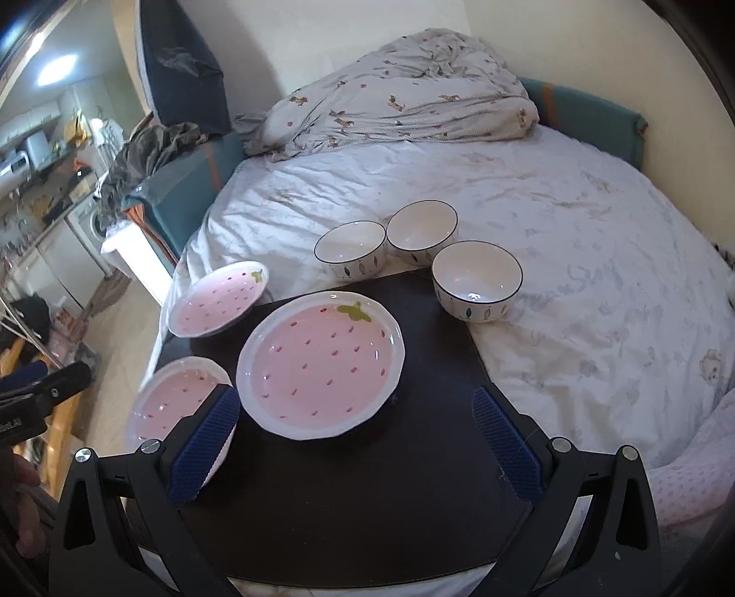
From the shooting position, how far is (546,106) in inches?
30.03

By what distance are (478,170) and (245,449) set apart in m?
0.732

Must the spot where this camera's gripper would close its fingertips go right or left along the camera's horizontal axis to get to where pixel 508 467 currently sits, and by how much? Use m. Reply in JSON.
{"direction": "right", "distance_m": 0.049}

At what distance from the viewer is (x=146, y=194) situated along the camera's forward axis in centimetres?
47.4

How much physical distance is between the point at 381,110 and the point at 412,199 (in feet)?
1.923

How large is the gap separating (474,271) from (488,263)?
22 mm

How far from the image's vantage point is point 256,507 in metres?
0.223

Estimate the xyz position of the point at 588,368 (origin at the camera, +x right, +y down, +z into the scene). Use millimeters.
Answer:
(251, 68, 224)

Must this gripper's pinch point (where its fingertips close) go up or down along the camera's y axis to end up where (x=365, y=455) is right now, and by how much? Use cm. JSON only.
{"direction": "down", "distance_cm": 11.0}

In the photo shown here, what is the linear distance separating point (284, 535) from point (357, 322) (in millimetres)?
262

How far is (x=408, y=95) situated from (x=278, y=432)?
43.05 inches

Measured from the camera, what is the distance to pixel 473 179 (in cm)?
56.4

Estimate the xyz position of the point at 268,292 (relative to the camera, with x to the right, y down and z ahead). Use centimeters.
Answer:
(-14.4, -2.2, 45.2)

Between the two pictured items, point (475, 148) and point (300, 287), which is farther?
point (475, 148)

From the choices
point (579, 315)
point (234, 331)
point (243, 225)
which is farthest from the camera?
point (243, 225)

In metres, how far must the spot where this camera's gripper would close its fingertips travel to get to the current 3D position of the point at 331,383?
0.190

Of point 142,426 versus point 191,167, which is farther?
point 191,167

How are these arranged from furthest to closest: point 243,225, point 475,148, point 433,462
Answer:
point 475,148 → point 243,225 → point 433,462

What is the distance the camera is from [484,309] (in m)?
0.283

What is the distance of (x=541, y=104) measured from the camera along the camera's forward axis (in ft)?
2.570

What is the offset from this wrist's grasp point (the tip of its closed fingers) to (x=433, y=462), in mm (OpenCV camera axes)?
(72, 110, 101)

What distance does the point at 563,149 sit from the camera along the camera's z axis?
632mm

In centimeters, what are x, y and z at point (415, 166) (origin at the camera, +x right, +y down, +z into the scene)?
(15.4, -36.1, 66.1)

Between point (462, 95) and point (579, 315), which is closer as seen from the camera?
point (579, 315)

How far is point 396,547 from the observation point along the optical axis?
179 millimetres

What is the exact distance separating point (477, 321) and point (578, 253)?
0.785ft

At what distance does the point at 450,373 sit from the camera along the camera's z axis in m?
0.291
